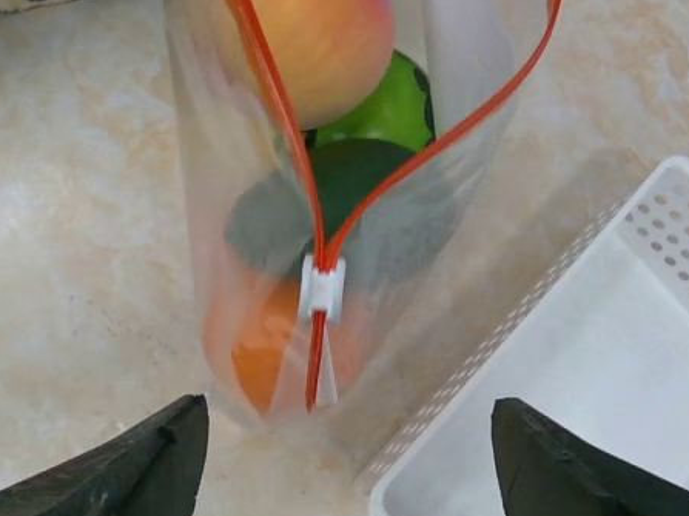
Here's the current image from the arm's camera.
| gap fingertips the white basket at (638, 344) | 350 mm |
